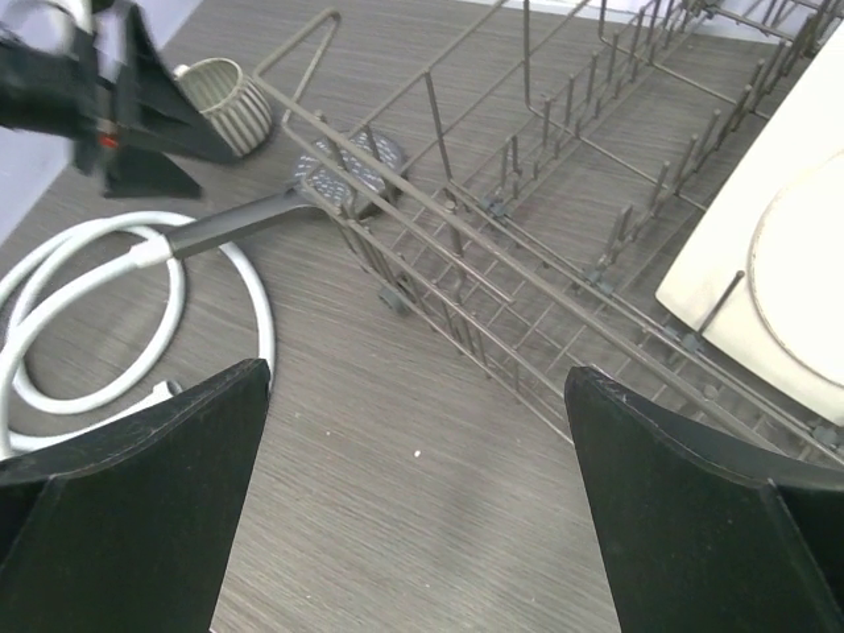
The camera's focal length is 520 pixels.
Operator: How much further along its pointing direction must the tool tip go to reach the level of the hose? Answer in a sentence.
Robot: For the fingertips to be even with the hose, the arm must advance 6.7 in.
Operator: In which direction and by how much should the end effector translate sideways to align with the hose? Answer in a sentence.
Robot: Relative to the jaws, the side-to-side position of the hose is 12.1 in to the left.
